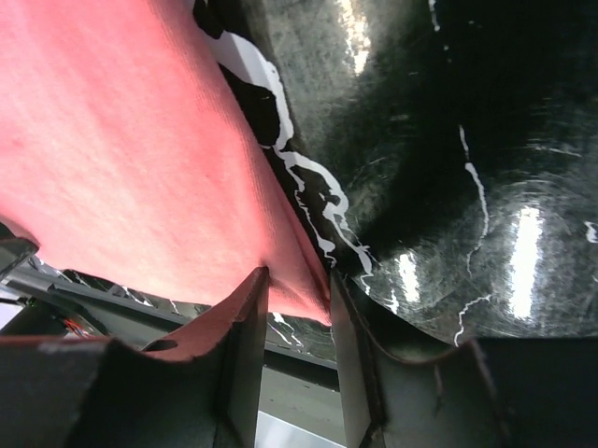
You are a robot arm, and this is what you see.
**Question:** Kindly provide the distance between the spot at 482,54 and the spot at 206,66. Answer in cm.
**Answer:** Around 6.7cm.

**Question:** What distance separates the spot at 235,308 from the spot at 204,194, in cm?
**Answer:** Around 4.9cm.

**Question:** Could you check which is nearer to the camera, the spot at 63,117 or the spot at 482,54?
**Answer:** The spot at 482,54.

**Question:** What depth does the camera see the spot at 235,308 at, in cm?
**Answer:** Around 10.0cm.

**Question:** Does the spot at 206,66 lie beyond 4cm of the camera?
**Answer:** Yes.

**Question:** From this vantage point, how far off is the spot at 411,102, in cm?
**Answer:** Around 8.7cm.

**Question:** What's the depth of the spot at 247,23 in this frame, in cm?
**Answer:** Around 9.1cm.

